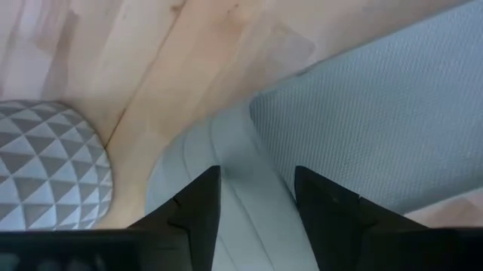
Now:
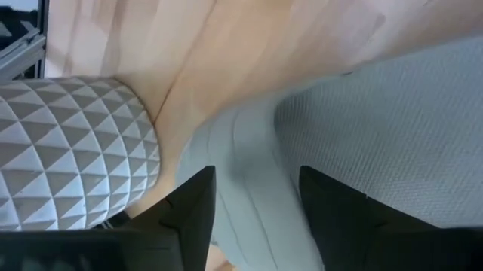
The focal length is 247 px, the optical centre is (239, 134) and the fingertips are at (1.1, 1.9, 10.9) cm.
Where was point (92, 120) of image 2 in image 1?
[36, 144]
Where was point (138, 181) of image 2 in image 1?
[89, 209]
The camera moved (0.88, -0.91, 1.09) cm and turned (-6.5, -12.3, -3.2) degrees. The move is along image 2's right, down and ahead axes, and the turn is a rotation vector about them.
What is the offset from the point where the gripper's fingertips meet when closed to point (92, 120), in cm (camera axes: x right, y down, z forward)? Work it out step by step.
Match in image 1: (36, 144)
Lens distortion: small
With the camera's turn undone = (36, 144) rotated by (6.5, 12.3, 3.2) degrees = (112, 108)
Shift in x = 112 − 92 = 20 px
Pixels from centre = 112 − 239 = -127 px
Depth = (focal length × move right − pixels from centre × move ahead) / shift = (247 × 0.88 − (-127) × 1.09) / 20 = (217.36 − (-138.43)) / 20 = 355.79 / 20 = 17.8 cm
Right of the camera = (x − centre x) × depth / focal length = (92 − 239) × 17.8 / 247 = -10.6 cm
Down from the camera = (y − centre y) × depth / focal length = (120 − 134) × 17.8 / 247 = -1.0 cm
From the fingertips = (right, down, depth) − fingertips = (-10.6, -1.0, 17.8) − (1.1, 1.9, 10.9) = (-11.7, -2.9, 6.9) cm
Between the fingers? no
